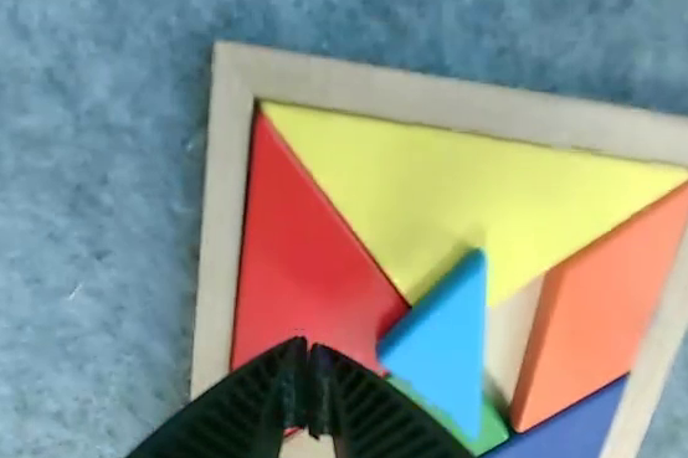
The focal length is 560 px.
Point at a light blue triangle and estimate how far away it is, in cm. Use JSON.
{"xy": [445, 339], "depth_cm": 13.4}
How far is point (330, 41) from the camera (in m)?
0.124
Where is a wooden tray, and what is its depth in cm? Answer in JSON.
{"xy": [224, 201], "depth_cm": 12.7}
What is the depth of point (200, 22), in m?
0.123
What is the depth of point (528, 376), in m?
0.144
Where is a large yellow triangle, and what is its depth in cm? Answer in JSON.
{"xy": [457, 190], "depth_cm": 12.6}
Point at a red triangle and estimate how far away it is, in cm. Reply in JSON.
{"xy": [296, 264], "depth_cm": 13.2}
